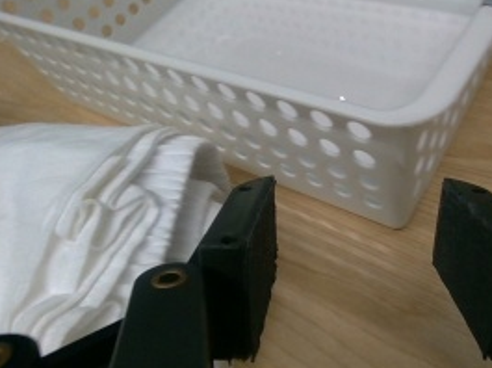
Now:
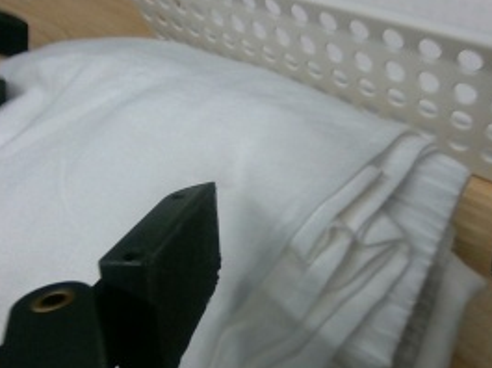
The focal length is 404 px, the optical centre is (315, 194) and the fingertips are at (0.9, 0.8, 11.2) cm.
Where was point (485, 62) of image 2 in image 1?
[297, 110]
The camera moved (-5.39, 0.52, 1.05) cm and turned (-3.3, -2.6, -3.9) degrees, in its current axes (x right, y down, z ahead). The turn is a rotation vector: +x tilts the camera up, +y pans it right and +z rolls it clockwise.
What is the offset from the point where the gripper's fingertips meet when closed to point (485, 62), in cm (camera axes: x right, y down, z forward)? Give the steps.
Match in image 1: (297, 110)
Lens distortion: small
Corrected for the turn = (297, 110) rotated by (3.3, 2.6, 3.9) degrees = (322, 85)
Parallax in x = 322 - 485 = -163 px
Pixels from centre = 322 - 315 = 7 px
Depth = (focal length × move right - pixels from centre × move ahead) / parallax = (404 × (-5.39) - 7 × 1.05) / (-163) = (-2177.56 - 7.35) / (-163) = -2184.91 / (-163) = 13.4 cm
Right of the camera = (x - centre x) × depth / focal length = (485 - 315) × 13.4 / 404 = 5.6 cm
Down from the camera = (y - centre y) × depth / focal length = (62 - 194) × 13.4 / 404 = -4.4 cm
From the fingertips = (right, down, depth) - fingertips = (5.6, -4.4, 13.4) - (0.9, 0.8, 11.2) = (4.7, -5.2, 2.2) cm
Is that point where the fingertips would close? no
